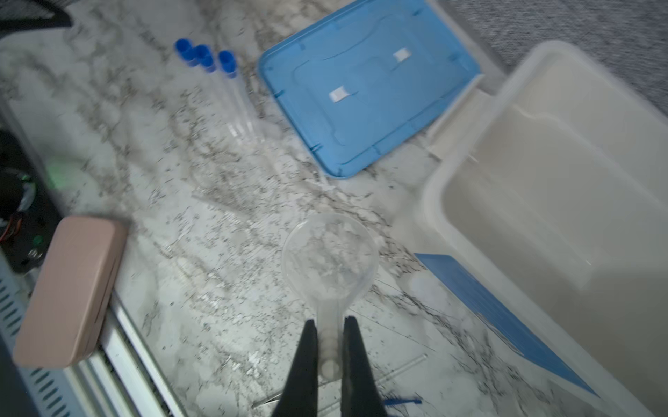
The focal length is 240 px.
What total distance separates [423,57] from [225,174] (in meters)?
0.390

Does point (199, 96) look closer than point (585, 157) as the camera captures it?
No

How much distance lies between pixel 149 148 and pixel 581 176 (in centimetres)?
59.5

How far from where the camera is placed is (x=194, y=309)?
0.314m

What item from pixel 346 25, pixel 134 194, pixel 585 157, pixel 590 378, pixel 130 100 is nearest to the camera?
pixel 590 378

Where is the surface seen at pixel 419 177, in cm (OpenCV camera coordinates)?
(13.5, -4.8, 38.2)

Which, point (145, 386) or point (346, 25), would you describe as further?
point (346, 25)

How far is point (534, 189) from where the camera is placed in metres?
0.363

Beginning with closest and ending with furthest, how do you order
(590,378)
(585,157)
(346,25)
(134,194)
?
(590,378), (585,157), (134,194), (346,25)

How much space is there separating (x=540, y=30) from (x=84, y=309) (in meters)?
0.773

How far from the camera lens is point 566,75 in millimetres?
248

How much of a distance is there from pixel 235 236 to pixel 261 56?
0.902 ft

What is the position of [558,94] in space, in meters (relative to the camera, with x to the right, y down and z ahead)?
(0.244, -0.117, 0.263)

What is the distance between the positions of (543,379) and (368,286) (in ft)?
0.880

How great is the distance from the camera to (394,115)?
39.0cm

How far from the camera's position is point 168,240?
12.80 inches

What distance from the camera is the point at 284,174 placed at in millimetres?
360

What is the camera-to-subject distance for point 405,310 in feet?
1.131

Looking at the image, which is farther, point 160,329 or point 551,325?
point 160,329

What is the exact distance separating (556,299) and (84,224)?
66.4cm

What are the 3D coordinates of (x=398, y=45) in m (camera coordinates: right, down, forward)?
(0.114, -0.274, 0.416)

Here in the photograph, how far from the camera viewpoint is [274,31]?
1.323ft

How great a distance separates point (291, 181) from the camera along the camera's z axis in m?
0.359
